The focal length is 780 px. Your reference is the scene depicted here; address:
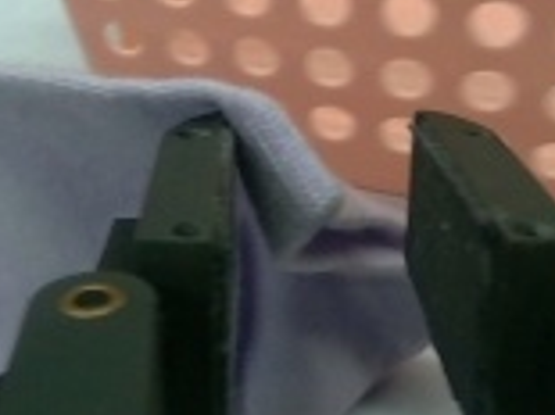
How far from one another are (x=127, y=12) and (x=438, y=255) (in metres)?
0.094

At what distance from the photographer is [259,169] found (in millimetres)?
97

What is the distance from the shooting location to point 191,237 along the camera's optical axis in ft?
0.236

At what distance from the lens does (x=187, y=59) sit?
0.159m

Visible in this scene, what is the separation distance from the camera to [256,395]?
0.119 meters

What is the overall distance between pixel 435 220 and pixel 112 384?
42 mm

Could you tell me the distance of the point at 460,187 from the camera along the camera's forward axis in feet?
0.265

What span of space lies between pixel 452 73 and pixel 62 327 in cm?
9.6

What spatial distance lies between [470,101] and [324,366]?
56 millimetres

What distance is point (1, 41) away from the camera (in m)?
0.225

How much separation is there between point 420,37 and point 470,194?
0.064 meters

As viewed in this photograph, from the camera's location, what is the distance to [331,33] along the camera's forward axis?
141mm

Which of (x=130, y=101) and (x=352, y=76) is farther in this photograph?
(x=352, y=76)

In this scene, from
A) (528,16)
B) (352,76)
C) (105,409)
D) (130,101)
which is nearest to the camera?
(105,409)

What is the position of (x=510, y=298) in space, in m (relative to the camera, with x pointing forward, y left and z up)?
(0.073, -0.021, -0.008)

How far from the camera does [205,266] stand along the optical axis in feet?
0.235

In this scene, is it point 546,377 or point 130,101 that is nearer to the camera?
point 546,377

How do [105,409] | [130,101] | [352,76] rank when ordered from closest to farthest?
[105,409]
[130,101]
[352,76]

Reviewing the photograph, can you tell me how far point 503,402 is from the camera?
0.077 metres

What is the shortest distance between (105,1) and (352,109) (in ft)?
0.177

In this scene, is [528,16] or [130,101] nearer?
[130,101]

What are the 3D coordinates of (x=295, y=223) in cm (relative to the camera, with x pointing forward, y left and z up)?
(9.6, -0.2, -0.2)

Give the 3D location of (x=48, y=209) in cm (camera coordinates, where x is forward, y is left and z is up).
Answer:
(11.2, 3.3, 0.0)
